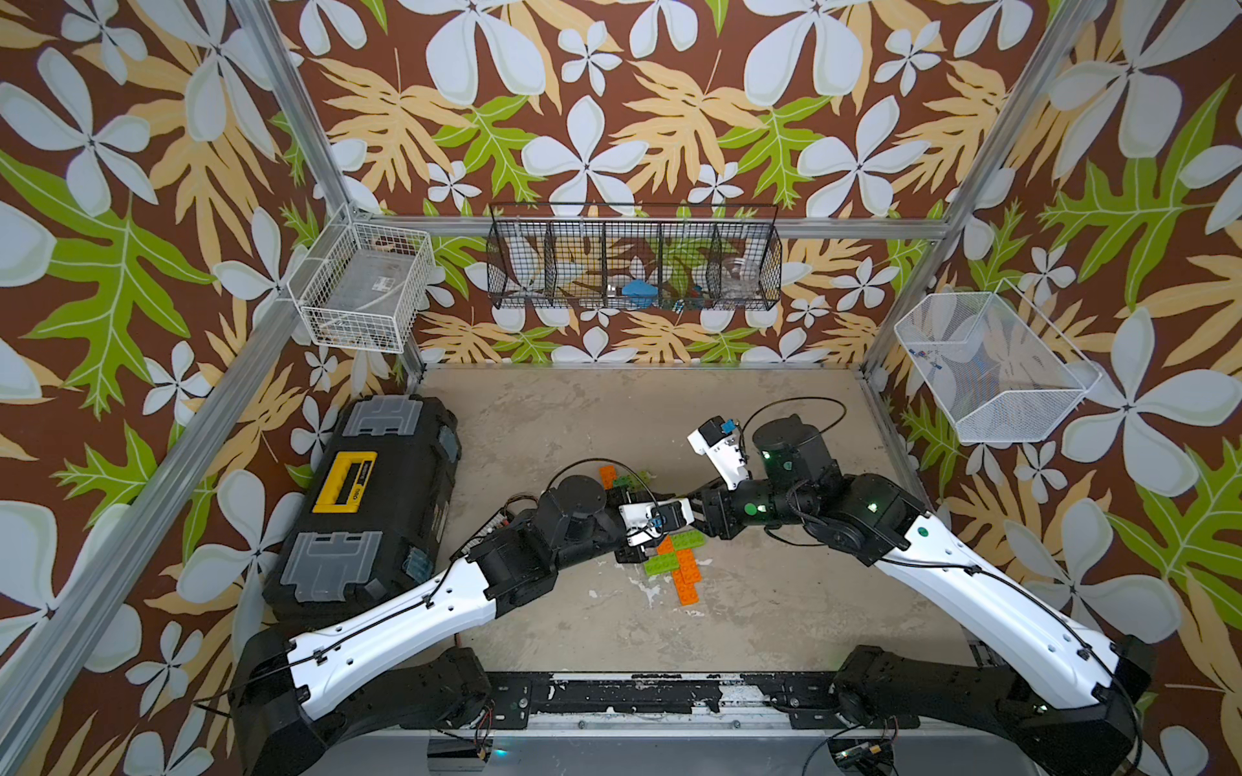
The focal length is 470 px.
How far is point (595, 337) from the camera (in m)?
1.204
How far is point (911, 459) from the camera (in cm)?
110.7
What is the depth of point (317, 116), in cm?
81.0
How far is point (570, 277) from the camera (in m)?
1.016
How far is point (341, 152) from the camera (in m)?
0.854
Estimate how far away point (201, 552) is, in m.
0.616
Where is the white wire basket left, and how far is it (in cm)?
(359, 287), 86.7 cm
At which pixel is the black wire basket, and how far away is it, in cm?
(701, 257), 98.8 cm
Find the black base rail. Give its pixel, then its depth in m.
(810, 700), 0.755 m
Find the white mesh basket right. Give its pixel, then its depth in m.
(979, 354), 0.894 m
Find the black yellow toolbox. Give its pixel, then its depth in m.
(368, 533), 0.751 m
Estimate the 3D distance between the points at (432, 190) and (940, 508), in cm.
122.1
